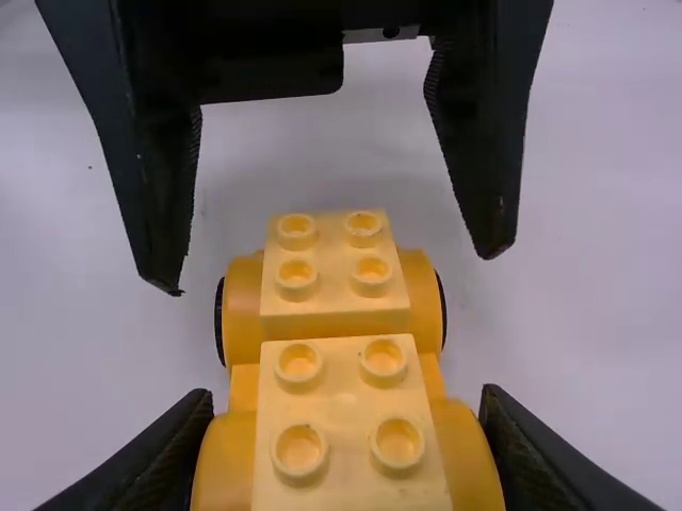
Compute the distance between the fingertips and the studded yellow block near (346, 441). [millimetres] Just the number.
27
